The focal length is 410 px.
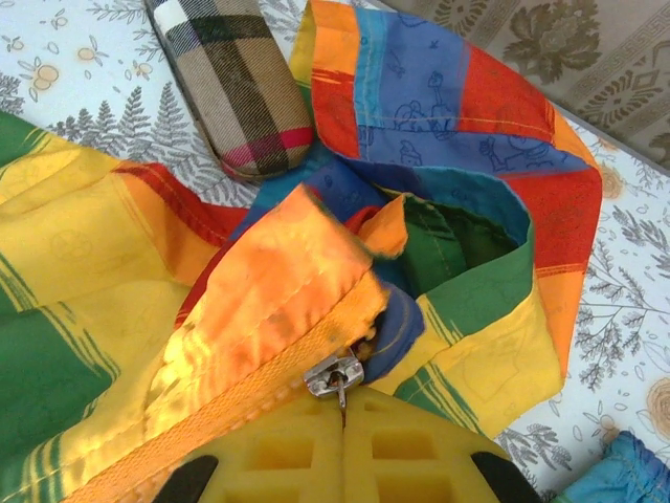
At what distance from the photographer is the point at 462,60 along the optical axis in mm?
233

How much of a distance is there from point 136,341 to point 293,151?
0.122m

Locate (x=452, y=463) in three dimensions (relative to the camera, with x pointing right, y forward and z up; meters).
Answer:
(0.017, 0.060, -0.032)

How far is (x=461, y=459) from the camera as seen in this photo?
0.061 metres

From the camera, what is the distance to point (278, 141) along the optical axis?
0.711 ft

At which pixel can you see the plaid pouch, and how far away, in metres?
(236, 84), 0.217 metres

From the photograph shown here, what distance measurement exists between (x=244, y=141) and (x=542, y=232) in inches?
6.92

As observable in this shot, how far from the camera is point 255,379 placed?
0.294 ft

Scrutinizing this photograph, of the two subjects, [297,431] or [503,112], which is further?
[503,112]

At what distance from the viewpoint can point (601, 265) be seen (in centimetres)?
27.8

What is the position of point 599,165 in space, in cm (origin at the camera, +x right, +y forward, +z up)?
(19.6, 30.3, 6.4)

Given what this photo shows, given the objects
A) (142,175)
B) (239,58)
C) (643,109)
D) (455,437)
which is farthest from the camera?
(643,109)

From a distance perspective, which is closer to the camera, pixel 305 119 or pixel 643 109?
pixel 305 119

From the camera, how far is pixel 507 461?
0.200 feet

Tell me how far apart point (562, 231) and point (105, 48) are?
0.293 metres

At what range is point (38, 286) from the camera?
0.165 meters

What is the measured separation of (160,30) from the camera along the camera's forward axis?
0.723 feet

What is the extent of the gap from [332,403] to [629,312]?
10.85 inches
